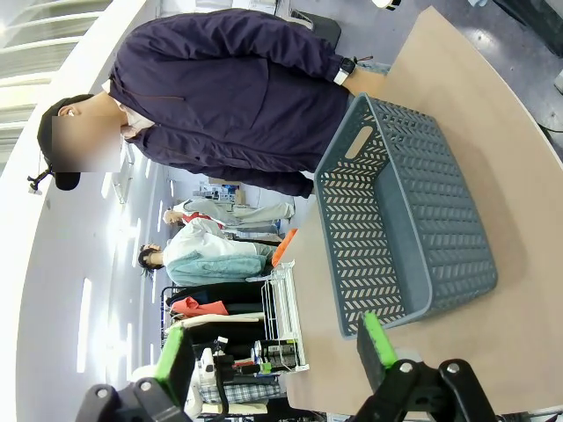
In this image, the depth of the surface at 550,229 is roughly 10.5 inches.
Comparing the surface at 493,126 with the surface at 281,34, the object at greater depth is the surface at 281,34.
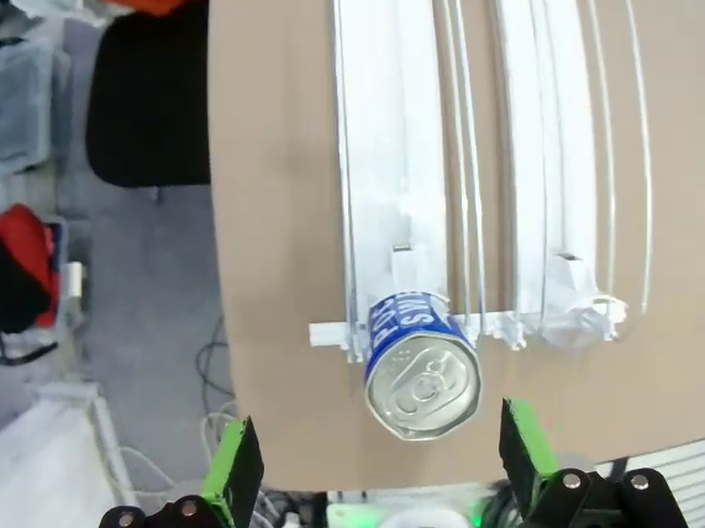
In this image, the depth of the dispenser at pixel 384,163 is roughly 11.9 inches.
Comparing the blue can at pixel 421,378 with the surface at 579,89, the object at greater depth is the surface at 579,89.
